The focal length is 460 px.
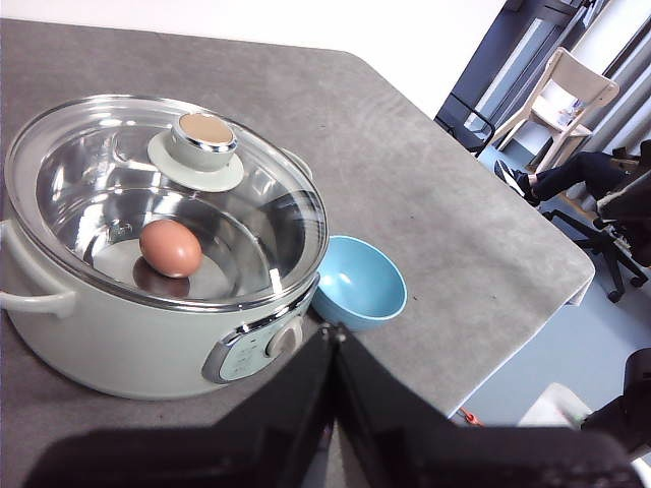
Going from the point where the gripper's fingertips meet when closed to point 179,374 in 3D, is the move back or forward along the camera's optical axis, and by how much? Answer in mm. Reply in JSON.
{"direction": "forward", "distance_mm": 199}

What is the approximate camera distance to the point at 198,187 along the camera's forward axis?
1.073 feet

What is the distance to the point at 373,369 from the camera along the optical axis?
10.0 centimetres

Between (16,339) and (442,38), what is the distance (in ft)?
4.709

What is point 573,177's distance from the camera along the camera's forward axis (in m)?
2.026

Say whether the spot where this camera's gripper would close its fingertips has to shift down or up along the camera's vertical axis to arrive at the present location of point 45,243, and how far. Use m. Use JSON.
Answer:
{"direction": "up", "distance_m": 0.028}

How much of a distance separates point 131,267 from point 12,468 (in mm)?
174

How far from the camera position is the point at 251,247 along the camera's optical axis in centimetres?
47.3

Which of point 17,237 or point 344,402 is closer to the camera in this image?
point 344,402

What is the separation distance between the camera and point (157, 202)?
45.1 centimetres

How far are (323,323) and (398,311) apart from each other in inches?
3.21

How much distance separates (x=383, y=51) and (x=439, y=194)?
26.03 inches

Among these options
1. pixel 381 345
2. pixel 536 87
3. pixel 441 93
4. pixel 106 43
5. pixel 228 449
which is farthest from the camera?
pixel 536 87

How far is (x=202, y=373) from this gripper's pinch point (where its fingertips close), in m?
0.236

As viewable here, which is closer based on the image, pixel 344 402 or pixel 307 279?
pixel 344 402

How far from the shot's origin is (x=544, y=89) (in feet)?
8.681

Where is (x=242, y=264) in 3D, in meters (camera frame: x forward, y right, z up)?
(0.471, -0.092, -0.021)

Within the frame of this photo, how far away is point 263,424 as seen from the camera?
0.079 metres

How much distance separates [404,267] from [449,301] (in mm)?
75

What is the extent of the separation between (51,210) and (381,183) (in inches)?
20.97

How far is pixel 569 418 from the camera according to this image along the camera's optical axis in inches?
21.82

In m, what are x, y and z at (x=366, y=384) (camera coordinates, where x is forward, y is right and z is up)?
(0.093, 0.007, -0.028)

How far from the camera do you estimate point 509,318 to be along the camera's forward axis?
660 mm

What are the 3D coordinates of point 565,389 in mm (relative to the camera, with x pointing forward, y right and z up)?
(594, 297, -186)

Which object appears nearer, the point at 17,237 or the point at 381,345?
the point at 17,237

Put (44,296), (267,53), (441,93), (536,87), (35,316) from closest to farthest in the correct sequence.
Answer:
(44,296), (35,316), (267,53), (441,93), (536,87)

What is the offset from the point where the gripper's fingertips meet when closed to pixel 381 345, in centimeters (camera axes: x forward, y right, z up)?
(39.1, 5.6, -8.7)
